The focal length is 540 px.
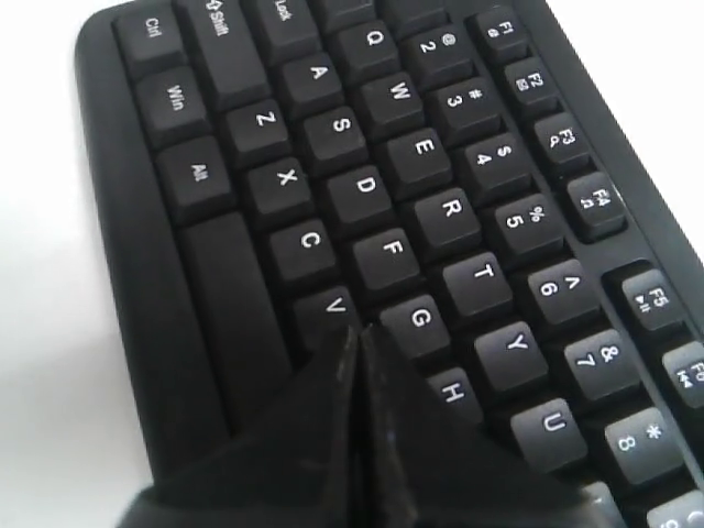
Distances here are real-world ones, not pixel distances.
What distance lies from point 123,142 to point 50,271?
4.3 centimetres

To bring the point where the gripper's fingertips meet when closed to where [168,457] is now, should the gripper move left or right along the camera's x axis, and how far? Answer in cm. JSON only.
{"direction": "left", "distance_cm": 4.5}

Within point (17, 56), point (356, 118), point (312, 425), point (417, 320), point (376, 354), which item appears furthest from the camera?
point (17, 56)

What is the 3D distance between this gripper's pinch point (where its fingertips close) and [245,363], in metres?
0.031

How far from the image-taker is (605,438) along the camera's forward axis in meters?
0.127

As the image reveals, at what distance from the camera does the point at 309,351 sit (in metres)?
0.134

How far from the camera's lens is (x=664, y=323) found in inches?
5.34

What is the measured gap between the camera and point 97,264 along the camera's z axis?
0.517ft

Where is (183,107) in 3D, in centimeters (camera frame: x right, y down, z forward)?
(-4.8, -3.9, 15.6)

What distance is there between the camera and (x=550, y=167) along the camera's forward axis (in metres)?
0.151

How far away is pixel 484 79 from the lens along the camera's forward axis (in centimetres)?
15.8

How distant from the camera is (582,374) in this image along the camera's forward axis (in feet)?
0.433

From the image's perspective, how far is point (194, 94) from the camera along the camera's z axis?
0.515 ft

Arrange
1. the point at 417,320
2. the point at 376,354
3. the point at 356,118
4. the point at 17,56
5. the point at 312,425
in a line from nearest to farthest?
the point at 312,425 → the point at 376,354 → the point at 417,320 → the point at 356,118 → the point at 17,56

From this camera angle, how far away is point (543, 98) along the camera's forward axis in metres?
0.156

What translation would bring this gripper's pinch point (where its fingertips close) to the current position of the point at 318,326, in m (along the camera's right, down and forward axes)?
(-0.010, -0.013, 0.016)

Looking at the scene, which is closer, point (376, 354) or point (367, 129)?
point (376, 354)

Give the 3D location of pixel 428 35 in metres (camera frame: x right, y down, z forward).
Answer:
(0.023, -0.062, 0.163)

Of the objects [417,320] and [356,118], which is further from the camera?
[356,118]

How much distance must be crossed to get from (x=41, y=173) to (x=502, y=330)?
0.142 m

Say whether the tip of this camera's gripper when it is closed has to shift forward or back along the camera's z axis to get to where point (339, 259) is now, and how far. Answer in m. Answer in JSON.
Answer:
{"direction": "forward", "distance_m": 0.023}

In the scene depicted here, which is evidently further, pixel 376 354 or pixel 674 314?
pixel 674 314

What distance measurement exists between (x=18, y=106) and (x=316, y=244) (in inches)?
4.32

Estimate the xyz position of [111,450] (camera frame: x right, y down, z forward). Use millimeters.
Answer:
(-62, 54, 142)

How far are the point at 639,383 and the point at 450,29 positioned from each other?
111 mm

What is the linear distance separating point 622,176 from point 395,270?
7.0 cm

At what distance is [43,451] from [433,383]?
102 millimetres
